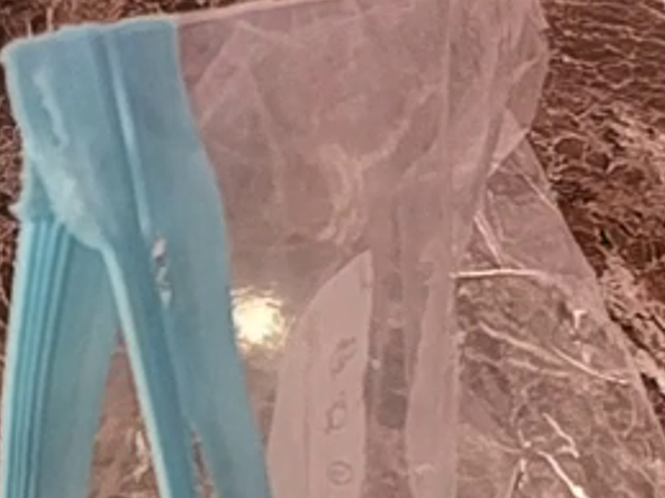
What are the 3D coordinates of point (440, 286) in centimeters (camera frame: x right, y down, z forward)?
(3.1, 1.1, 25.6)

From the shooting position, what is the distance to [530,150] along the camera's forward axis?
27.1cm

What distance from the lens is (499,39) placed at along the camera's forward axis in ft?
0.927

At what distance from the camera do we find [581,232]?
0.852 feet

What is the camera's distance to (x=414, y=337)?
0.819ft

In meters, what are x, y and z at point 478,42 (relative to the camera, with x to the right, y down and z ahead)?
(0.048, -0.067, 0.280)

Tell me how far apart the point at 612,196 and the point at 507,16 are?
7.1 centimetres

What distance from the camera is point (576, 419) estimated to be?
24.2cm

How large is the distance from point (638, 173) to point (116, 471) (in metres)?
0.191

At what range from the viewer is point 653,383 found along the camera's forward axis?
0.787 feet

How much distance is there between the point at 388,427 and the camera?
0.241 meters

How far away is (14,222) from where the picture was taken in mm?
318

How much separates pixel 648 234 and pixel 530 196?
3.8 cm

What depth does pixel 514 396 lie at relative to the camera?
0.247m

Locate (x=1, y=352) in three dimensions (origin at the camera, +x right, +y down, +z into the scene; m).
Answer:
(-0.120, 0.037, 0.301)
